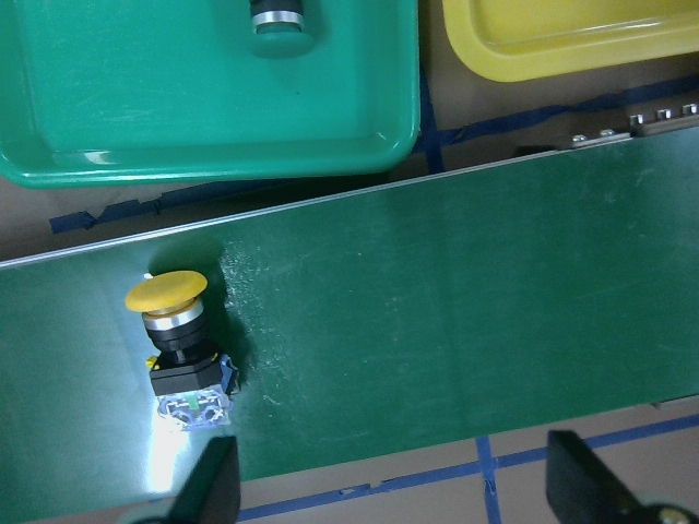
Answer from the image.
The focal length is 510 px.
Query: I want to know how far the spot at (522, 259) is from the camera. I need it in inches.
Result: Around 10.5 in
Query: The spot at (260, 432) — depth in inches?
Result: Around 11.2 in
Query: If I'm looking through this camera, how far away is the spot at (595, 104) in inches?
Result: Around 12.5 in
Query: the depth at the spot at (271, 273) in inches?
Result: Around 10.5 in
Query: Depth estimate for the spot at (138, 205), please. I need it in inches.
Result: Around 12.8 in
Query: how far is the spot at (522, 259) from the spot at (272, 138) in real life
I need it in inches.
Result: Around 6.5 in
Query: Depth reading at the spot at (272, 138) in inches?
Result: Around 12.4 in
